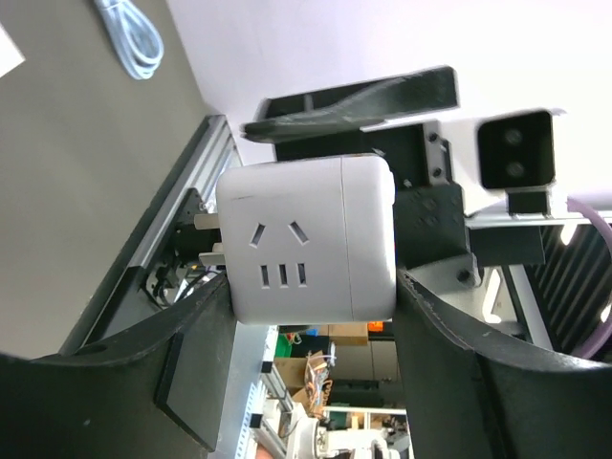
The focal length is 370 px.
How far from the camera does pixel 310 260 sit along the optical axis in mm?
120

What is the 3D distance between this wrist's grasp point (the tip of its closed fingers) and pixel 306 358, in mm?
3255

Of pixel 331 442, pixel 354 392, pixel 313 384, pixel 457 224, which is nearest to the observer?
pixel 457 224

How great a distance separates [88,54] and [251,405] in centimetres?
73.4

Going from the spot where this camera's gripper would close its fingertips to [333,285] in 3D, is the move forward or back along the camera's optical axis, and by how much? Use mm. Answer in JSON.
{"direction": "back", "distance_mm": 28}

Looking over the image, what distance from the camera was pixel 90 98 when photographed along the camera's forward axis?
40.0cm

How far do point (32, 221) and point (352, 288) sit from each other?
13.18 inches

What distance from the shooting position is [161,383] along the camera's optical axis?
0.251ft

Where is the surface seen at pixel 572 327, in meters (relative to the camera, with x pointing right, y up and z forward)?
(2.626, -0.978, 3.711)

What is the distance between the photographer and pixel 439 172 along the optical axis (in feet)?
0.709

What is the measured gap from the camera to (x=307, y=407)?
3.128m

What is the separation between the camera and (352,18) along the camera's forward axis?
23.13 inches

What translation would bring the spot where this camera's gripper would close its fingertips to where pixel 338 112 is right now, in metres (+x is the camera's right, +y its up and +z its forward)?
(0.010, 0.068, 0.006)

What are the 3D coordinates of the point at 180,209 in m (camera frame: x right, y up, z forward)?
(-0.197, 0.031, 0.562)

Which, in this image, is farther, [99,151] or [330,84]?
[330,84]

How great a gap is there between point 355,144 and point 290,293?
0.369 feet

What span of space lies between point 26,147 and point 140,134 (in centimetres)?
17.0

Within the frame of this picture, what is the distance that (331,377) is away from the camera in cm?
474.8

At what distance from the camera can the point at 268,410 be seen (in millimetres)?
920

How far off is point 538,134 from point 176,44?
0.562 m

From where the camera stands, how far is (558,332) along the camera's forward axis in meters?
3.953

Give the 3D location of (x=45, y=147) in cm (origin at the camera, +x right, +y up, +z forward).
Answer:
(-24.7, 7.7, 34.3)

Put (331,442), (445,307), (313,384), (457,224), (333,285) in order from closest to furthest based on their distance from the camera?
(445,307) < (333,285) < (457,224) < (331,442) < (313,384)

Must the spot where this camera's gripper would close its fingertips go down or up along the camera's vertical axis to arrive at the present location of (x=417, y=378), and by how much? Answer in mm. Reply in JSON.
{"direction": "down", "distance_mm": 23}

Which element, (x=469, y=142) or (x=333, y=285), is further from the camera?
(x=469, y=142)

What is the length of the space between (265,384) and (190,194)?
0.562 m

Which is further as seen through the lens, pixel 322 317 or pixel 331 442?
pixel 331 442
